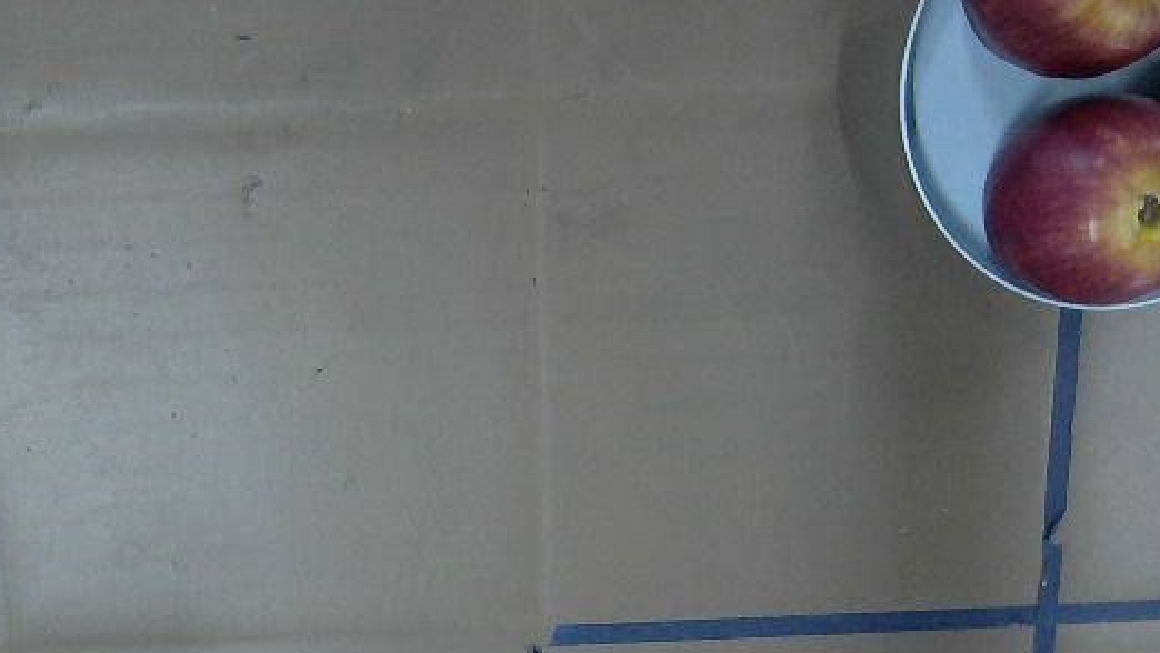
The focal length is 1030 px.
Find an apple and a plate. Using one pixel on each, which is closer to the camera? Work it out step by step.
Apple: pixel (1085, 181), depth: about 37.4 cm
Plate: pixel (963, 98), depth: about 42.4 cm
Comparison: 37.4 < 42.4
Answer: apple
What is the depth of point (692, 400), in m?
0.451
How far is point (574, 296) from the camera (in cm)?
44.1
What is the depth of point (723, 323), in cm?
44.5
